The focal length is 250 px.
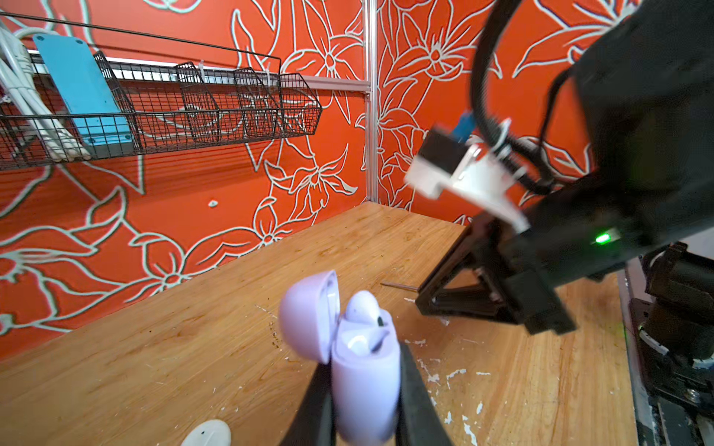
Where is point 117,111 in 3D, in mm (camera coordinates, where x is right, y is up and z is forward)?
(-347, 135, 352)

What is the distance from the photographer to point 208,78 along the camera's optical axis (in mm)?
509

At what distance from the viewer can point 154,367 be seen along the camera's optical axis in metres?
0.361

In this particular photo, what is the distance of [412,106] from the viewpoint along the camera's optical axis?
83.9 centimetres

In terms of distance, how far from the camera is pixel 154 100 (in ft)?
1.533

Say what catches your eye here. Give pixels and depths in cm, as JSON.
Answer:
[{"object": "open charging case", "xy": [365, 394], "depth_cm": 6.6}]

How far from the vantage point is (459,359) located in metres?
0.356

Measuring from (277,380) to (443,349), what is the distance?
0.238m

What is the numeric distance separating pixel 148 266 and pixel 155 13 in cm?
45.0

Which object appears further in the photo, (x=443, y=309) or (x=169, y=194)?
(x=169, y=194)

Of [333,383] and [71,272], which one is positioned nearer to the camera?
[333,383]

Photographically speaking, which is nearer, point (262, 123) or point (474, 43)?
point (262, 123)

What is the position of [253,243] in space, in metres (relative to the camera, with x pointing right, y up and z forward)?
(-0.303, -0.074, 0.689)

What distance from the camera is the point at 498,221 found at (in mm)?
188

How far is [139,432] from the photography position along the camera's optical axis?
0.287 meters

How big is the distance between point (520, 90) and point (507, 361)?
0.603 meters

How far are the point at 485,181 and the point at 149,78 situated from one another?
57.2cm

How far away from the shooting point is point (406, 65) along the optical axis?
81.4 cm
